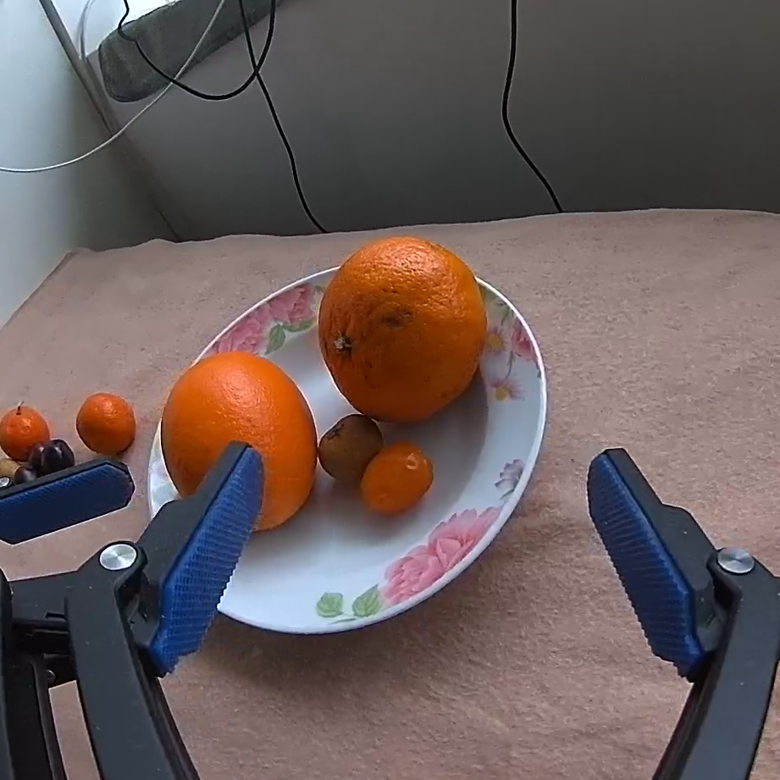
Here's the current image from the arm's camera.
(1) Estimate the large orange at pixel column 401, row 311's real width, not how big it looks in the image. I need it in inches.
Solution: about 2.5 inches
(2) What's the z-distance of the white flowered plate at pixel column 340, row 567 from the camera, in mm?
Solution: about 174 millimetres
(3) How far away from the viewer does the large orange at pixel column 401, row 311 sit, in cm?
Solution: about 18.1 centimetres
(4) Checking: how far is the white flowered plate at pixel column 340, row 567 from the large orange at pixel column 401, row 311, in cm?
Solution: about 9.7 centimetres
